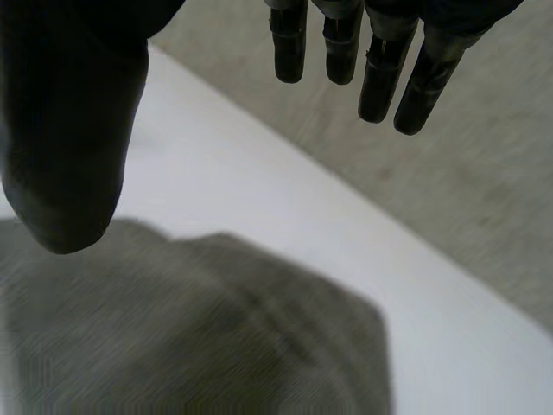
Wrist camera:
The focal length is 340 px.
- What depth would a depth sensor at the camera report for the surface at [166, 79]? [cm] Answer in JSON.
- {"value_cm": 78.4}
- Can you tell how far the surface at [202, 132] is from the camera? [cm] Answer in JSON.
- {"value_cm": 64.6}
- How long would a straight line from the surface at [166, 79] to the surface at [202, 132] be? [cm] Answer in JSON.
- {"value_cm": 23.5}
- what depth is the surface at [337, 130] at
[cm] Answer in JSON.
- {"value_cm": 73.3}
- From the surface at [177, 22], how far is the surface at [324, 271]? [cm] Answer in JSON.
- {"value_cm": 75.5}
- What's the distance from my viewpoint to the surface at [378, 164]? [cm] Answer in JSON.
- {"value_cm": 71.0}
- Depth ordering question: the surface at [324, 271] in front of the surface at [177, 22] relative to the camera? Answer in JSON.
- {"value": true}
